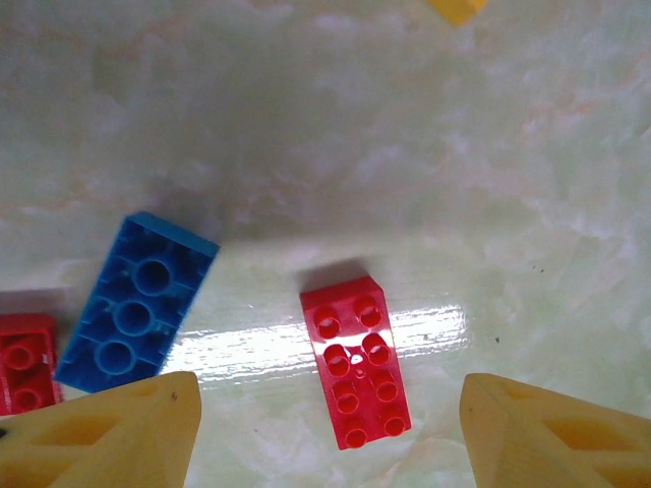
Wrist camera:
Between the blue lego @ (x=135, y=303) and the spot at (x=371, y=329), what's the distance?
8.7 centimeters.
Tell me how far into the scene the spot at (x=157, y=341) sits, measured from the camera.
14.3 centimeters.
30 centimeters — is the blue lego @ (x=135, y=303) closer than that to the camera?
Yes.
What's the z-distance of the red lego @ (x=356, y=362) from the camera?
15.8 centimeters.
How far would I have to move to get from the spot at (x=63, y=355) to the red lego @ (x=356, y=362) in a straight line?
10.5 centimeters.
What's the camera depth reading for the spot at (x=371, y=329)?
15.4 centimeters.
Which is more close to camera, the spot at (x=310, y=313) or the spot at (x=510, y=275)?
The spot at (x=310, y=313).
